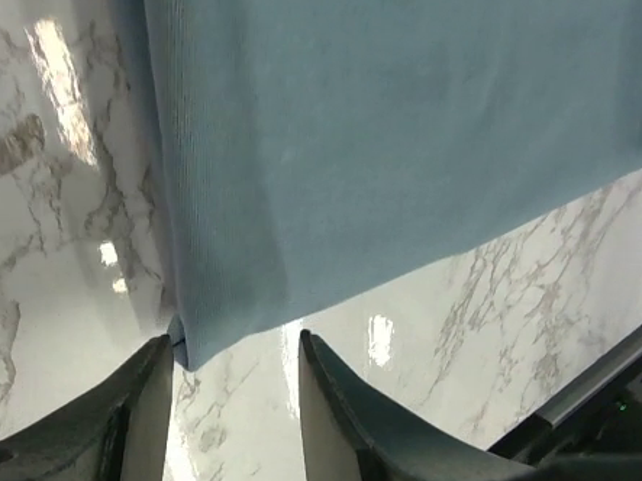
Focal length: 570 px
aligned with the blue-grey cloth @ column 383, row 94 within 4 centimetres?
nope
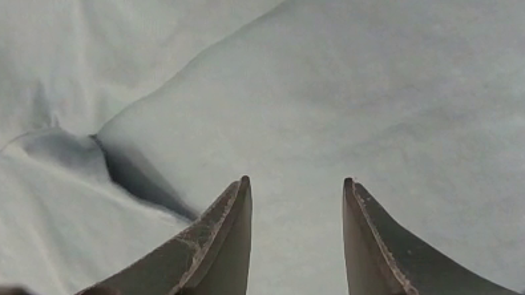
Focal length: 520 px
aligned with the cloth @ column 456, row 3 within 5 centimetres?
nope
